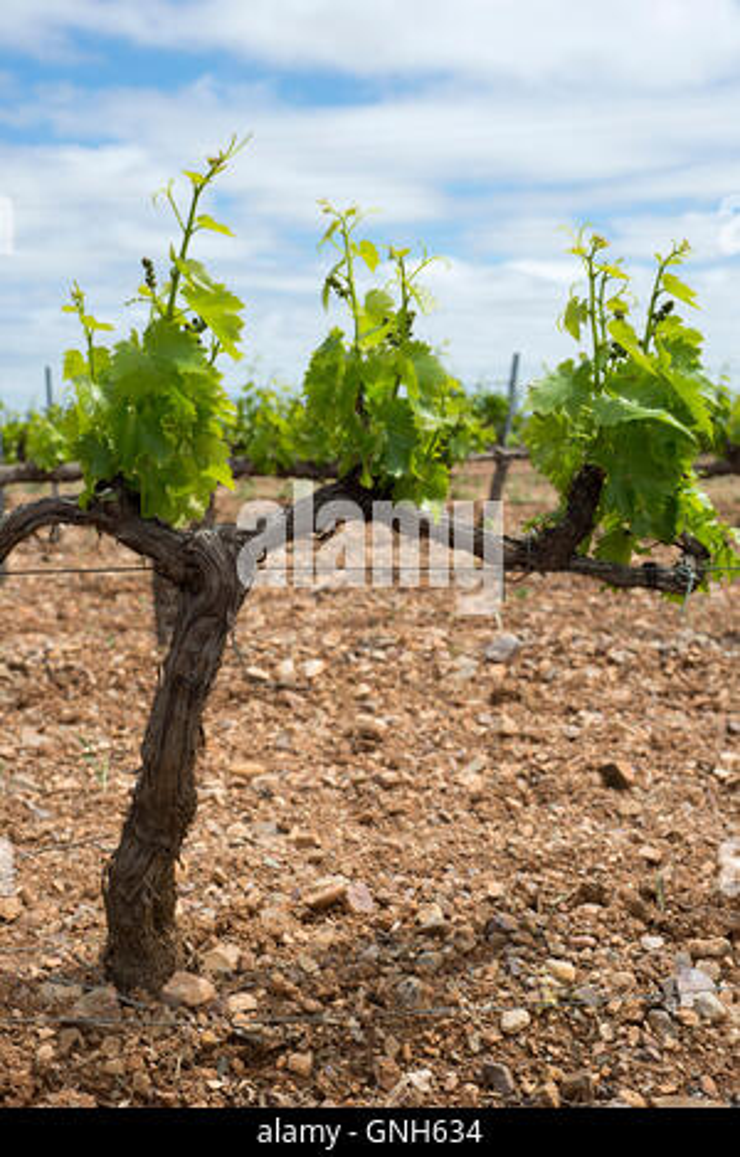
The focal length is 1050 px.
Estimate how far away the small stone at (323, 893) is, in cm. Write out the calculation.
Endpoints: (303, 906), (348, 887)
Physical size ≈ 17.9 cm
Size in pixels = √((348 - 303)² + (906 - 887)²) = 49 px
Distance = focal length × physical size / size in pixels = 1050 × 17.9 / 49 = 383.6 cm
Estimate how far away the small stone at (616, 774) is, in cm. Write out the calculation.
Endpoints: (599, 775), (634, 775)
Physical size ≈ 16.6 cm
Size in pixels = 634 - 599 = 35 px
Distance = focal length × physical size / size in pixels = 1050 × 16.6 / 35 = 498.0 cm
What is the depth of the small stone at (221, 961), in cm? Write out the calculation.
Endpoints: (203, 959), (240, 959)
Physical size ≈ 12.5 cm
Size in pixels = 240 - 203 = 37 px
Distance = focal length × physical size / size in pixels = 1050 × 12.5 / 37 = 354.7 cm
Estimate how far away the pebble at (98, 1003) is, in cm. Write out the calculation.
Endpoints: (72, 1005), (120, 1005)
Physical size ≈ 14.5 cm
Size in pixels = 120 - 72 = 48 px
Distance = focal length × physical size / size in pixels = 1050 × 14.5 / 48 = 317.2 cm
